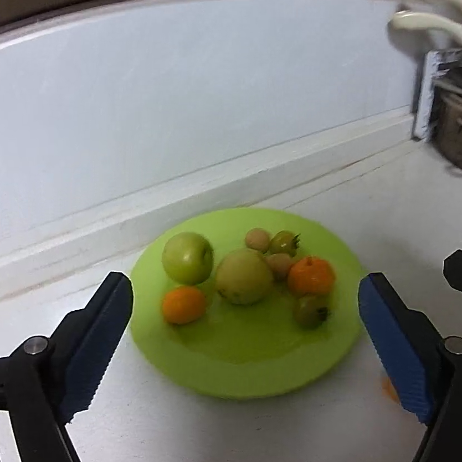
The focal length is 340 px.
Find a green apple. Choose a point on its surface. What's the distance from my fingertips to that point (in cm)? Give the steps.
Where the fingertips would meet: pixel (244, 274), depth ≈ 13.1 cm
Green apple: pixel (187, 256), depth ≈ 29.9 cm
Forward = object depth - fingertip depth = 29.9 - 13.1 = 16.8 cm
Right of the fingertips ≈ -5.1 cm
Down from the fingertips ≈ 2.9 cm
Distance = sqrt(forward^2 + right^2 + down^2) = sqrt(16.8^2 + (-5.1)^2 + 2.9^2) = 17.8 cm
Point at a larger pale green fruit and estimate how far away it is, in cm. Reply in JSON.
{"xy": [244, 276], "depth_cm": 27.7}
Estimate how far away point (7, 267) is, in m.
0.293
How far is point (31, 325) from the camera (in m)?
0.277
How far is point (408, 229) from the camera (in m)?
0.376
